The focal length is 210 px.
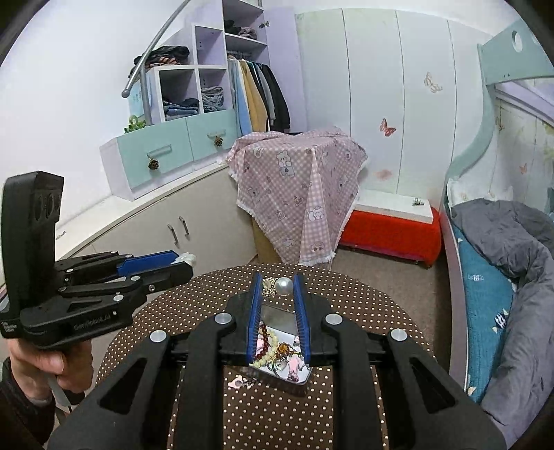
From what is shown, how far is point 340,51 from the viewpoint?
1.073m

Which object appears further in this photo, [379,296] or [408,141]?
[408,141]

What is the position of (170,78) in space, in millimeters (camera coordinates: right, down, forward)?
(-559, -782, 831)

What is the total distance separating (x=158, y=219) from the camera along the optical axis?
2.574 ft

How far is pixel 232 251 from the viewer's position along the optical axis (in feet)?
4.083

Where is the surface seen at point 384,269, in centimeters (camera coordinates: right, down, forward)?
(72.5, 29.0, 128.3)

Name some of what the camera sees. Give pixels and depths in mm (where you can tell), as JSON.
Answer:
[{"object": "cream bead string", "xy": [268, 354]}, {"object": "small pink earring", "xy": [239, 382], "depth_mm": 232}, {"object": "pearl brooch", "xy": [282, 285]}]

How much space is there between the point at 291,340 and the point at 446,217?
134.0 centimetres

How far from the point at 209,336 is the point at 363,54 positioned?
165.6cm

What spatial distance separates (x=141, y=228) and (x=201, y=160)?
19.30 inches

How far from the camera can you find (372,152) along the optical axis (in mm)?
1374

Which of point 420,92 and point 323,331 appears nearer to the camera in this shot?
point 323,331

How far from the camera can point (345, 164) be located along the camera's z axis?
118.8 centimetres

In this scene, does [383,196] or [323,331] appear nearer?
[323,331]

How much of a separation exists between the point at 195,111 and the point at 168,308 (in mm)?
968

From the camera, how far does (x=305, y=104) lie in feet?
4.545

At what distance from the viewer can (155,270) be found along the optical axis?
5.30 inches

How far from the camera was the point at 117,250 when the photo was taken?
0.638 meters
